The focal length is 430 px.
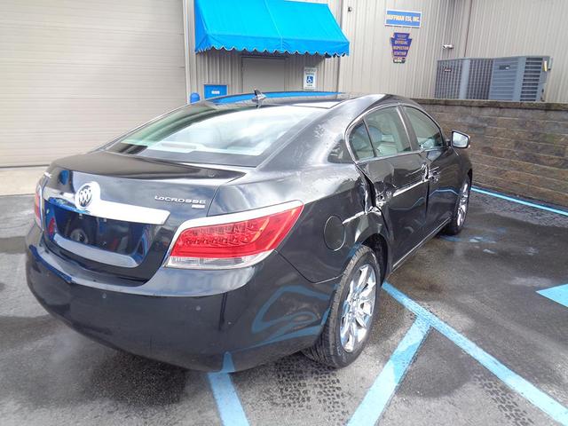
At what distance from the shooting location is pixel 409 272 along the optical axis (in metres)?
4.07

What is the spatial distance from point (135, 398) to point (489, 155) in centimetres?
730

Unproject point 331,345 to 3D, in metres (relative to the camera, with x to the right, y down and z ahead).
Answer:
(0.26, 0.73, 2.39)

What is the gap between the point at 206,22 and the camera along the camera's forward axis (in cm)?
839

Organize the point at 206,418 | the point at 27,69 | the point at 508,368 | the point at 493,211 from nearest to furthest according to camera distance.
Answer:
1. the point at 206,418
2. the point at 508,368
3. the point at 493,211
4. the point at 27,69

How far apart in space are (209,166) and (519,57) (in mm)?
8623

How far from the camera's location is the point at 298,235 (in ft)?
6.64

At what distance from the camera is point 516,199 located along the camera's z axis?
23.2 ft

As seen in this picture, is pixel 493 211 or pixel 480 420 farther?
pixel 493 211

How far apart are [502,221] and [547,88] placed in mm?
5568

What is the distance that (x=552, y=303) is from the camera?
138 inches

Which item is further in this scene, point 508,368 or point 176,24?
point 176,24

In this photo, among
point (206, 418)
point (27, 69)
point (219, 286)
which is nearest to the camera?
point (219, 286)

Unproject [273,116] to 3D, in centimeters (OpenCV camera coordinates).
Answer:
(-6, -61, 275)

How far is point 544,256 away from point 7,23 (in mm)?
9992

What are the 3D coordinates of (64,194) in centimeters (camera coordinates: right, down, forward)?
(-111, -9, 219)

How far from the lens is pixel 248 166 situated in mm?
2164

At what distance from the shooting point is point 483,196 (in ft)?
23.7

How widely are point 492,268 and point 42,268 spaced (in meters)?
3.84

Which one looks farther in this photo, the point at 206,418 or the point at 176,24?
the point at 176,24

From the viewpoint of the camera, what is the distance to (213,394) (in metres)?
2.39

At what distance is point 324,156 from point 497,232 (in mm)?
3819

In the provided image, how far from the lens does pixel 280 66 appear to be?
34.4 ft
